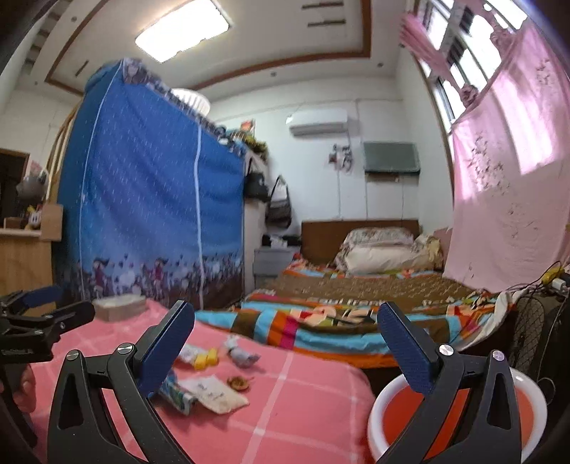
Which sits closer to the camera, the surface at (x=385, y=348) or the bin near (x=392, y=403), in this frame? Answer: bin near (x=392, y=403)
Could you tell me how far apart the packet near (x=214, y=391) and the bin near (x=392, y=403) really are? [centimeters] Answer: 24.2
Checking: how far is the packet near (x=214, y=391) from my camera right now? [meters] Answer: 0.196
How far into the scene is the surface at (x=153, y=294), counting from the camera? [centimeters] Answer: 95.3
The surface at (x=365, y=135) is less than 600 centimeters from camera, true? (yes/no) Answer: Yes.
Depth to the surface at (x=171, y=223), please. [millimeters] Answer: 1105
